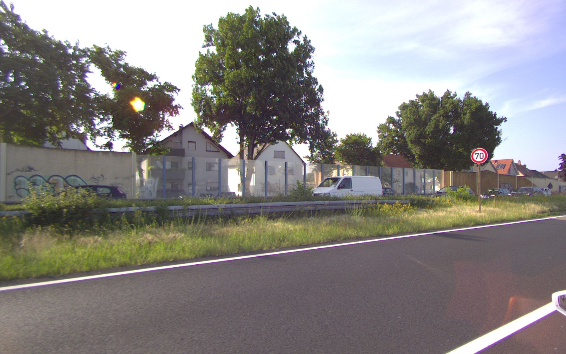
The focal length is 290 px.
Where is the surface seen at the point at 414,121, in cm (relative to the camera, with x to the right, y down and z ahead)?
(1767, -763, 3975)

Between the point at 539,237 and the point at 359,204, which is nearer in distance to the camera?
the point at 539,237

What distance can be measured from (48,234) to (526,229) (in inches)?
508

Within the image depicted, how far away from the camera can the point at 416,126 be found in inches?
1515

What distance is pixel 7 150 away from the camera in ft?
50.0

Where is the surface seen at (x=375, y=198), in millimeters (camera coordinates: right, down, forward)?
(3744, 777, 12045)

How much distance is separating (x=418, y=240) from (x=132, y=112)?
20.1 m

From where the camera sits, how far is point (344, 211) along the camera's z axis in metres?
10.7

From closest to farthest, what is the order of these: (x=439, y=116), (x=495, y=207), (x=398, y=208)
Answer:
(x=398, y=208) → (x=495, y=207) → (x=439, y=116)

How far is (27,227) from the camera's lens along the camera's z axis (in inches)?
240

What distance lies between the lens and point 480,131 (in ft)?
129

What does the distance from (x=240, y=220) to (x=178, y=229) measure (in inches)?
56.7

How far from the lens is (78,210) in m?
6.76

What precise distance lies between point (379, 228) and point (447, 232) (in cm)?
203

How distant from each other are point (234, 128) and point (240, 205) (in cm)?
2111

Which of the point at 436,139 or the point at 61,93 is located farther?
the point at 436,139

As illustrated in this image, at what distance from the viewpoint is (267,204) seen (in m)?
9.52

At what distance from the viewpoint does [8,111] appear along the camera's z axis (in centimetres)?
1903

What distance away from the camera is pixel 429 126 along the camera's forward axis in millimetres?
37272

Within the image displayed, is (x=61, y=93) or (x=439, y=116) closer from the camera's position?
(x=61, y=93)

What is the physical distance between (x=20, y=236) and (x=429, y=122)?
134ft

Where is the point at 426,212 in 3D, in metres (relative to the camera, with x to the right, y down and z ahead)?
(5.34, 1.20, 10.99)

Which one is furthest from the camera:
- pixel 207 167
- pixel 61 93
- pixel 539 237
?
pixel 207 167
